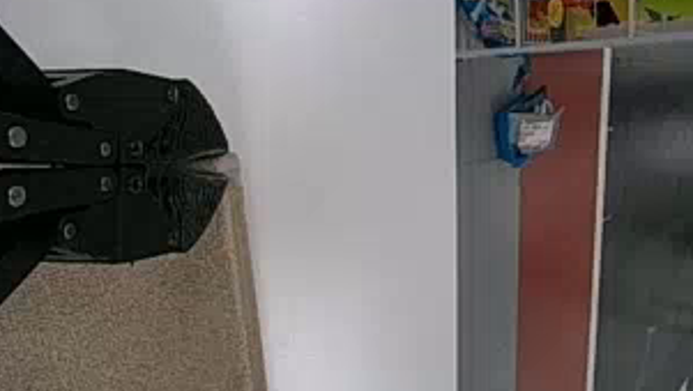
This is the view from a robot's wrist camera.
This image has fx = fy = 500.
A string stretched from the spot at pixel column 648, row 164 to the spot at pixel column 553, row 320 would measure 1.52 m.
A string stretched from the spot at pixel column 355, row 173 to the spot at pixel column 496, row 93 would measure 1.64 m.
A string stretched from the spot at pixel column 503, row 148 to the spot at pixel column 606, row 325 would measure 1.81 m.
The spot at pixel column 648, row 164 has a depth from the camera of 3.21 m.
When the spot at pixel column 553, row 320 and the spot at pixel column 355, row 173 are compared by camera distance, the farther is the spot at pixel column 553, row 320.
